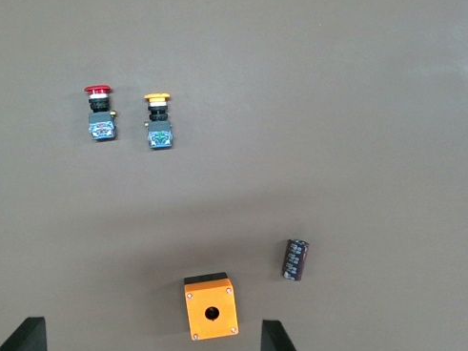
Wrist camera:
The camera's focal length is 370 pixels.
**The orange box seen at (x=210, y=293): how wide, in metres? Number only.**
0.073

